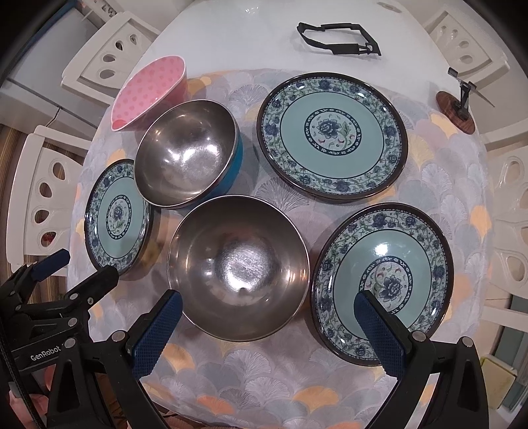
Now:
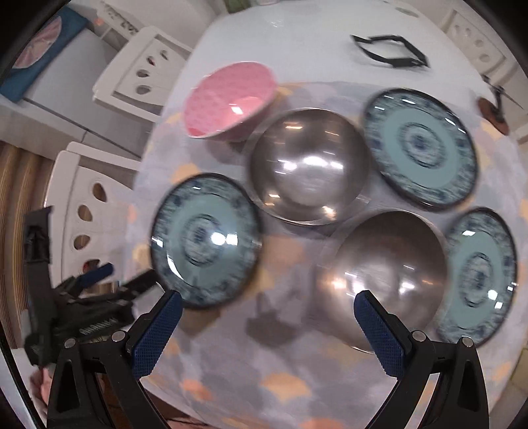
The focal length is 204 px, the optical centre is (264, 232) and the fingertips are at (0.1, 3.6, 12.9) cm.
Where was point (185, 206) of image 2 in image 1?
[111, 187]
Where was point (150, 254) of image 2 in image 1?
[84, 227]
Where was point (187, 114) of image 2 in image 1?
[118, 107]
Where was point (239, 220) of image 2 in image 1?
[142, 200]
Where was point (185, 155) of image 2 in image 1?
[119, 141]
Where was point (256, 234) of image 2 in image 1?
[150, 213]
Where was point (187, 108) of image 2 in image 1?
[119, 101]
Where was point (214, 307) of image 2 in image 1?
[120, 275]
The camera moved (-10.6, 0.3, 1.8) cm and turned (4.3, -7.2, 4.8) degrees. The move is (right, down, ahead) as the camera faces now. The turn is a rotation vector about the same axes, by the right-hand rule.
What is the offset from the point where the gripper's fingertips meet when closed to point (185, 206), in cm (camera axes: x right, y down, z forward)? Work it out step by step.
In image 1: (111, 187)
Lens distortion: too large to triangulate
Estimated depth ≈ 27.1 cm
Right of the camera ≈ -11.0 cm
Down from the camera ≈ -3.7 cm
From the fingertips = (right, down, depth) - fingertips = (-11.0, -3.7, 27.1) - (0.1, 3.6, 12.9) = (-11.1, -7.3, 14.2) cm
Is that point where the fingertips would close? no
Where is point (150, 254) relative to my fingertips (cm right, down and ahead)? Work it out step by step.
In image 1: (84, 227)
Lens distortion: too large to triangulate
Estimated depth ≈ 27.3 cm
Right of the camera ≈ -17.2 cm
Down from the camera ≈ 3.3 cm
From the fingertips = (right, down, depth) - fingertips = (-17.2, 3.3, 27.3) - (0.1, 3.6, 12.9) = (-17.3, -0.3, 14.4) cm
Is that point where the fingertips would close? no
